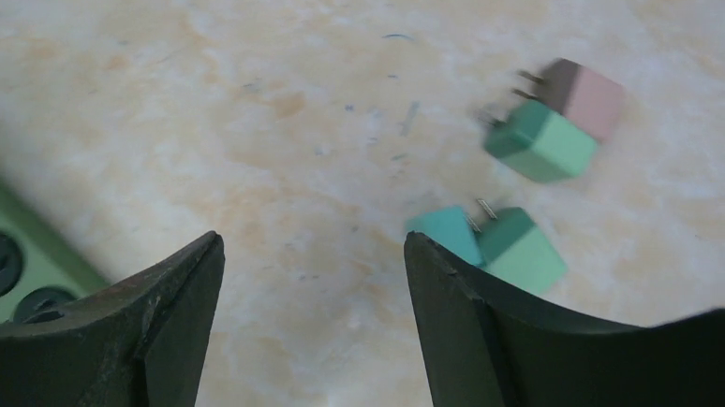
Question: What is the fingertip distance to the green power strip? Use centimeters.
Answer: approx. 17.6 cm

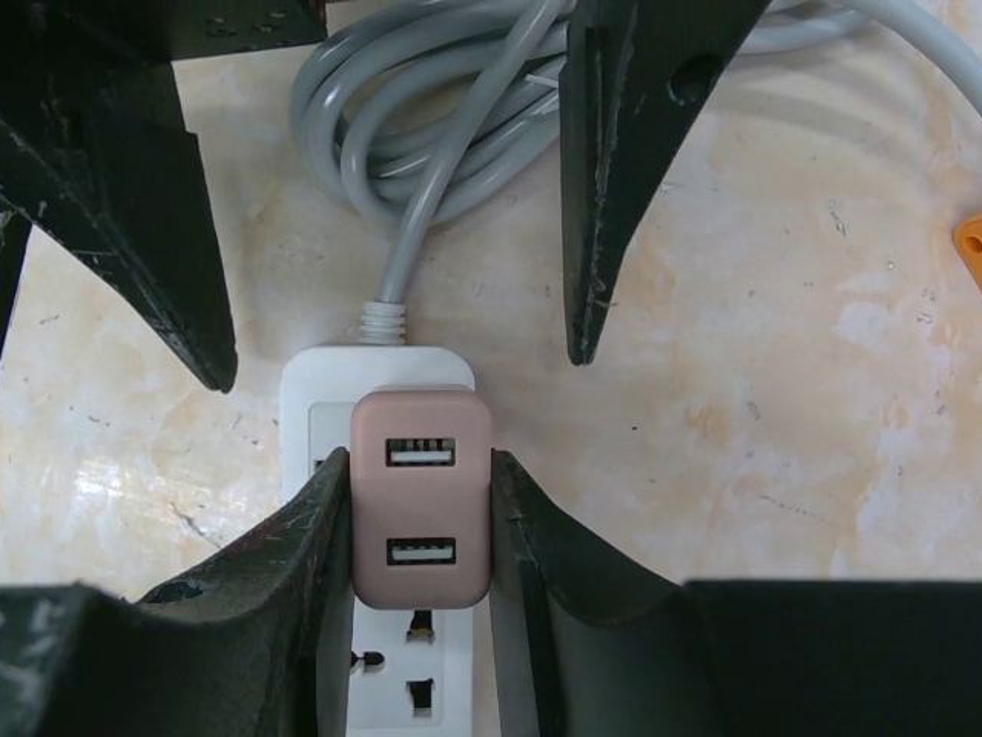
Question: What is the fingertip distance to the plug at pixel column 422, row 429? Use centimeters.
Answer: approx. 3.2 cm

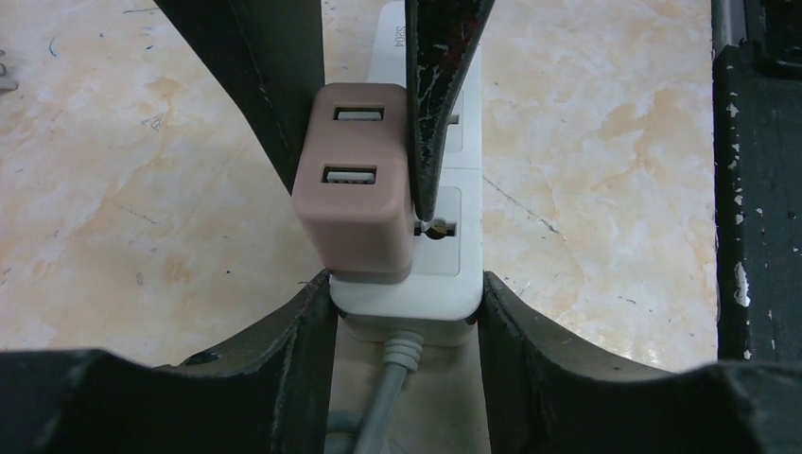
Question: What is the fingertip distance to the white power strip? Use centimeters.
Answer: approx. 3.0 cm

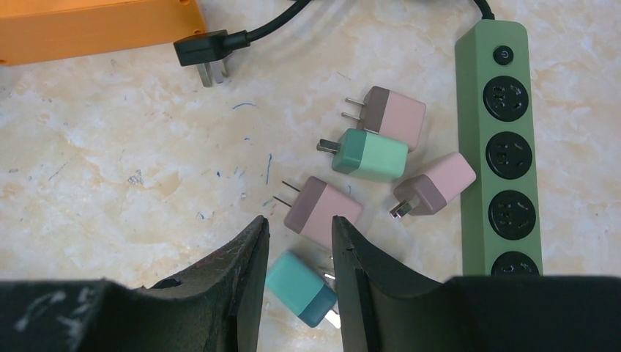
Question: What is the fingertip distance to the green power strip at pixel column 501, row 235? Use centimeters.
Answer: approx. 16.5 cm

